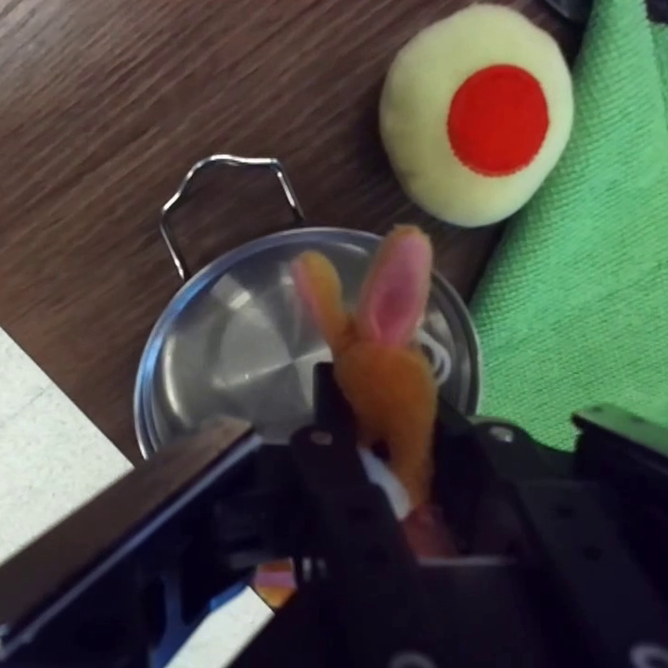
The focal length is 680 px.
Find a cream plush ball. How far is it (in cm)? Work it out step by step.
Pixel: (476, 116)
Endpoints: (396, 56), (551, 169)
Apparent size = √((551 - 396)² + (169 - 56)²) = 192 px
Physical size ≈ 5.0 cm
Distance = focal length · physical size / apparent size = 680 · 5.0 / 192 = 17.7 cm
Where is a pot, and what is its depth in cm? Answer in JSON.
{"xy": [223, 372], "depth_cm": 21.0}
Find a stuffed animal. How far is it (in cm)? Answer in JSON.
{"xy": [390, 394], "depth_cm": 14.7}
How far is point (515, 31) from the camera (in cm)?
16.4
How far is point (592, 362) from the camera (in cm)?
22.1
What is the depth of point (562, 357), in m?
0.219
